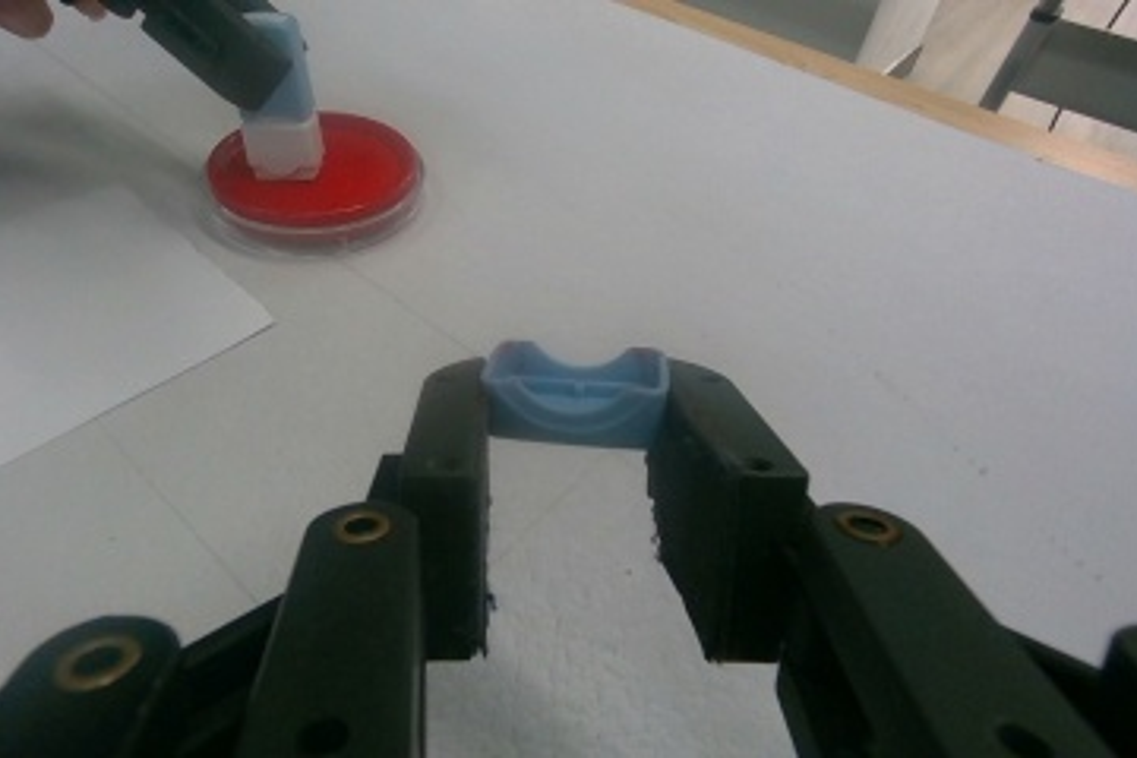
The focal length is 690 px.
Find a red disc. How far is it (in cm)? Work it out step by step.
Position in the image: (364, 181)
Opposite edges: (214, 196), (415, 152)
Apparent size = sqrt((415 - 214)^2 + (196 - 152)^2) = 206 px
Actual size: about 7.3 cm
Depth = focal length * actual size / apparent size = 690 * 7.3 / 206 = 24.5 cm
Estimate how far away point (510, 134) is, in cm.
30.7
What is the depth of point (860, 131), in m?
0.34
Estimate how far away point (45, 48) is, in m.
0.33
